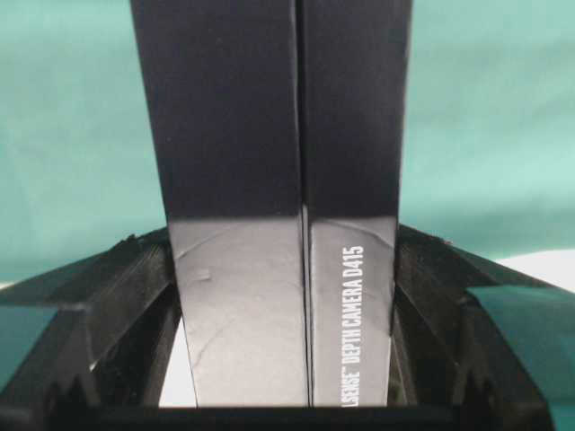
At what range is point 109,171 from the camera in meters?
0.423

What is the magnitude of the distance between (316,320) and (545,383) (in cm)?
6.2

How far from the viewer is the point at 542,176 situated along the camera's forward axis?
46.1cm

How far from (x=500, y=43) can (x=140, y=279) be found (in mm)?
354

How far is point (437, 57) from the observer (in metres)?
0.397

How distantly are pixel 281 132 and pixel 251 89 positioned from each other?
1.1 centimetres

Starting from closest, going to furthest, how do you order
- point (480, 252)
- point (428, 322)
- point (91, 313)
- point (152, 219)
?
point (91, 313), point (428, 322), point (152, 219), point (480, 252)

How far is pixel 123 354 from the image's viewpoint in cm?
13.1

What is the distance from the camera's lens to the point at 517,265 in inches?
20.13

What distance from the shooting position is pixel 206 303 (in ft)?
0.453

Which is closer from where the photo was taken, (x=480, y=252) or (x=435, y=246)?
(x=435, y=246)

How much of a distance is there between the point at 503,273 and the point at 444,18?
0.313 metres

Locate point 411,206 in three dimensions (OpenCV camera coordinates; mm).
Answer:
(108, -4, 466)

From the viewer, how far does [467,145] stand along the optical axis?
43.8cm

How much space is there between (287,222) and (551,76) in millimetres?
358

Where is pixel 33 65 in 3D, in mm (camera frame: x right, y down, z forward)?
(-161, -96, 375)

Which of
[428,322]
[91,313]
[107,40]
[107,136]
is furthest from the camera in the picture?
[107,136]

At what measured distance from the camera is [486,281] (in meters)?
0.107

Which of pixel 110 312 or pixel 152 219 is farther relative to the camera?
pixel 152 219

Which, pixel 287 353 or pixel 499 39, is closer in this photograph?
pixel 287 353

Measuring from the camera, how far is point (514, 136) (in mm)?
438

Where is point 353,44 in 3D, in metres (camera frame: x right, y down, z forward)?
(0.015, -0.033, 0.112)

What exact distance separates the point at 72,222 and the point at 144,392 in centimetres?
34.3
